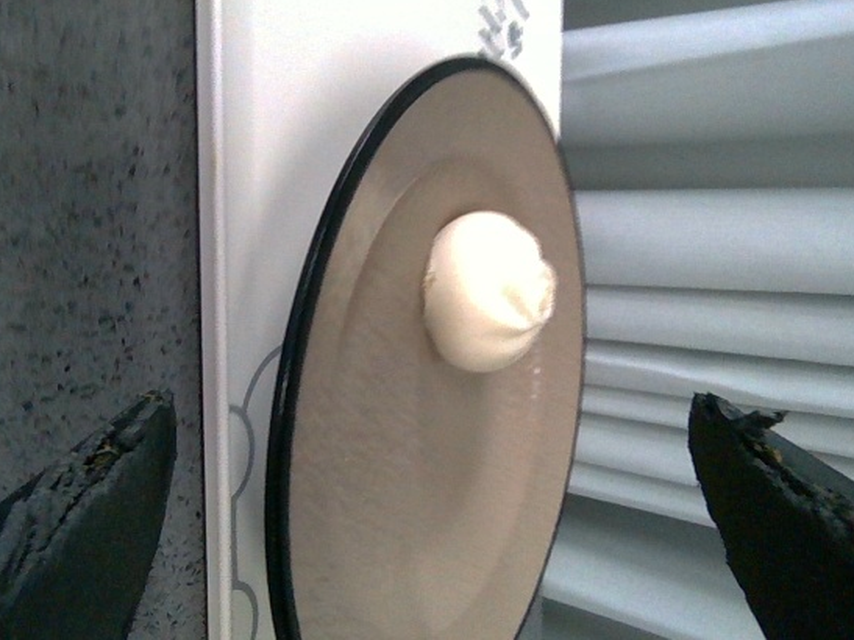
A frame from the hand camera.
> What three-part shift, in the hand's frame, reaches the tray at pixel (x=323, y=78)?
left 24 millimeters, up 20 millimeters and forward 143 millimeters
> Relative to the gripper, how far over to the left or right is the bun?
right 32 millimeters
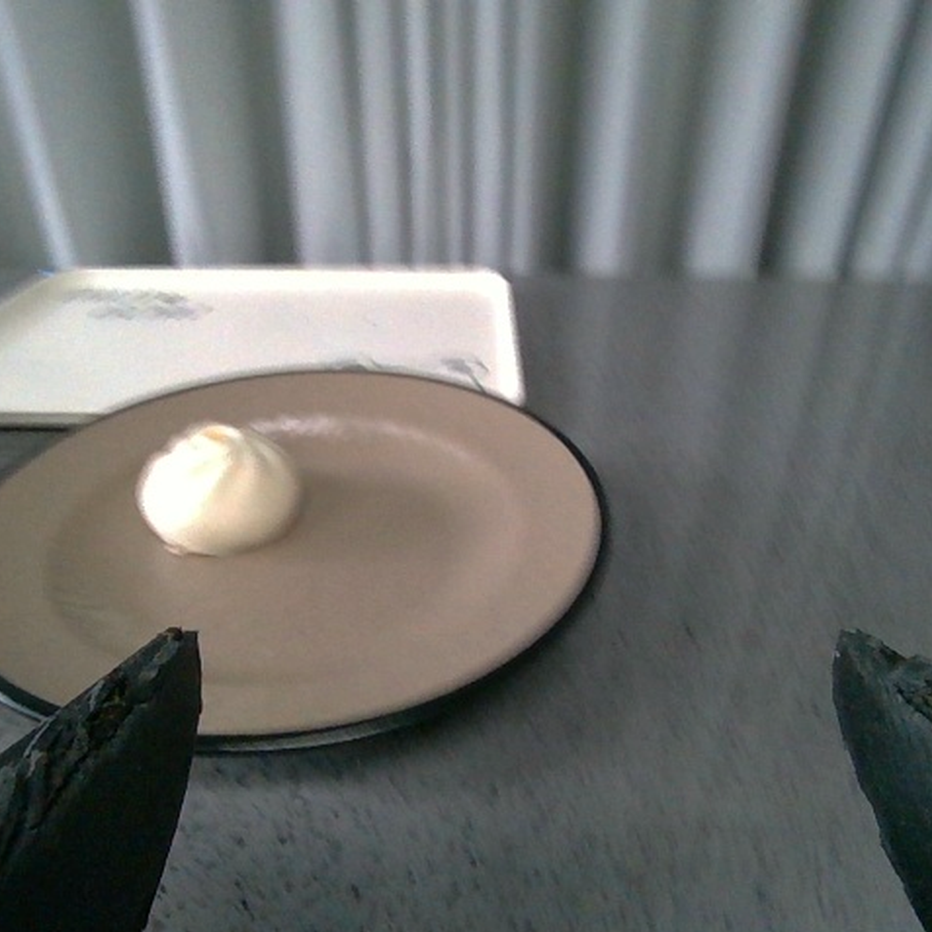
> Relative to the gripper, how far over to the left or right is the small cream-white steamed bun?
left 86 millimeters
